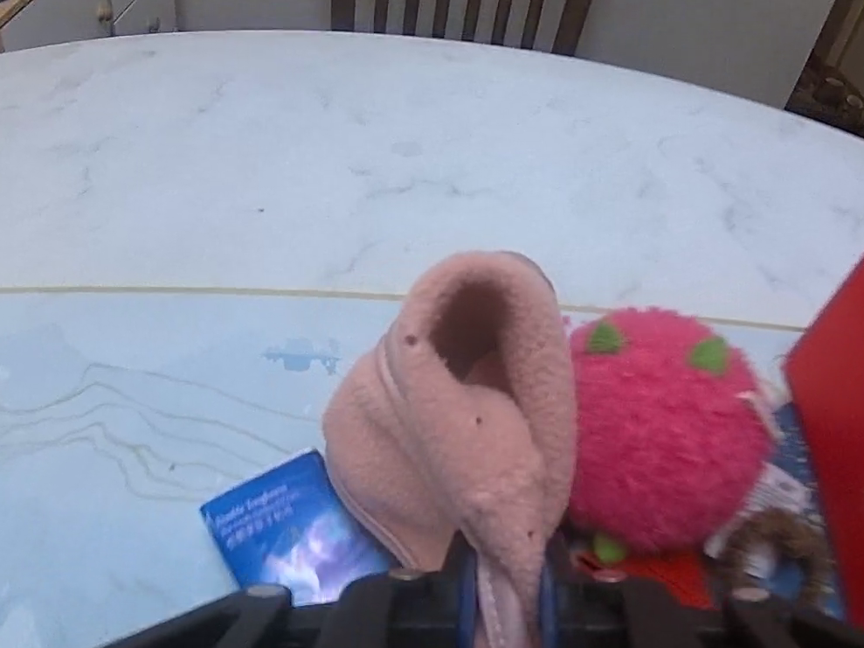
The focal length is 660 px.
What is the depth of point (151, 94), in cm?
38.2
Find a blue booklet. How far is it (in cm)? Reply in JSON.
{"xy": [282, 529], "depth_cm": 20.6}
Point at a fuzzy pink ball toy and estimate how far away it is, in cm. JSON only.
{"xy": [675, 442], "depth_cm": 21.2}
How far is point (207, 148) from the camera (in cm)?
35.4
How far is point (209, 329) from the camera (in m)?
0.28
